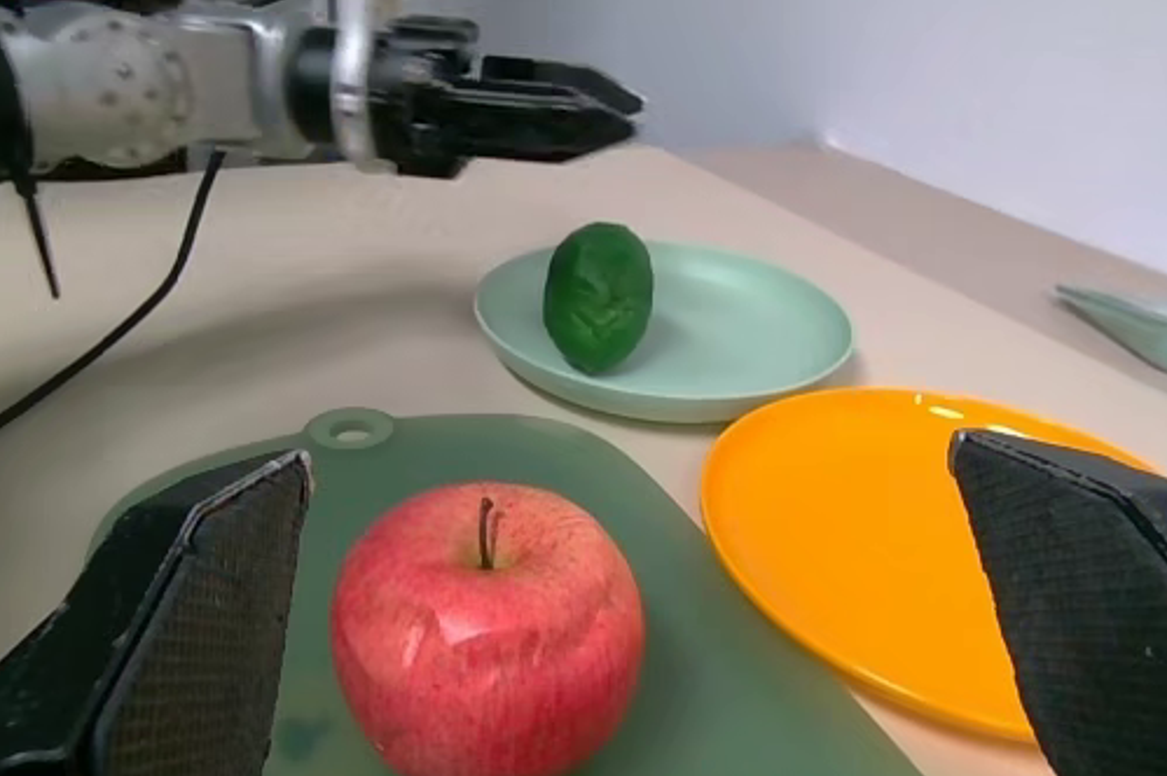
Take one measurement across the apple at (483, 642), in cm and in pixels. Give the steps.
Real span ≈ 7.5 cm
Opposite edges: (333, 642), (641, 642)
Apparent span = 641 − 333 = 308 px
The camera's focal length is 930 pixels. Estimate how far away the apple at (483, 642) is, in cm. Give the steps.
Depth = focal length × real span / apparent span = 930 × 7.5 / 308 = 22.6 cm
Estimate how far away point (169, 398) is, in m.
0.416
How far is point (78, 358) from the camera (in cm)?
43.8
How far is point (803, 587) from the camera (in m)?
0.320
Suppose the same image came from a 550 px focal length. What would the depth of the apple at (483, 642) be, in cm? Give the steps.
Depth = focal length × real span / apparent span = 550 × 7.5 / 308 = 13.4 cm
